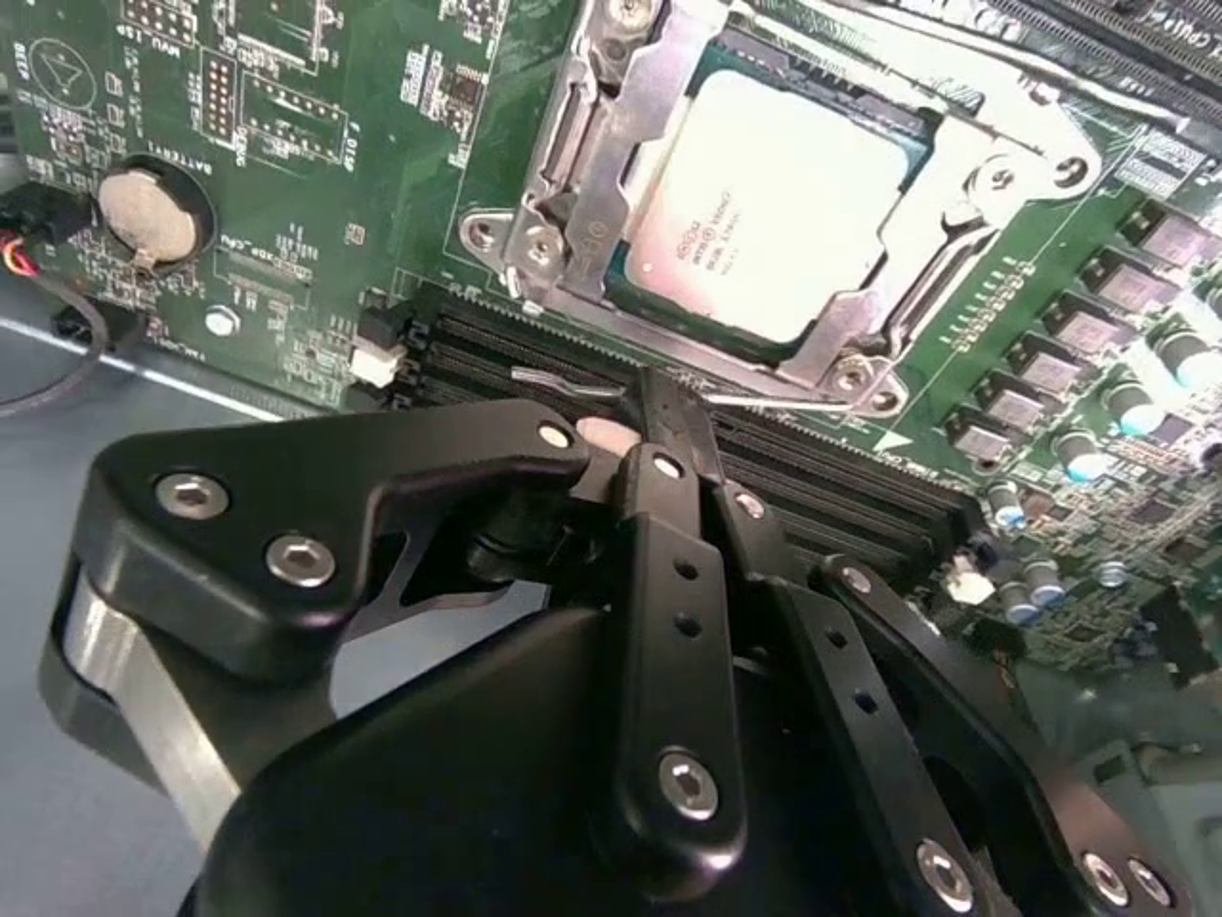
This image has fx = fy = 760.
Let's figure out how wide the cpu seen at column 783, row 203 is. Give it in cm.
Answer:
4.3 centimetres
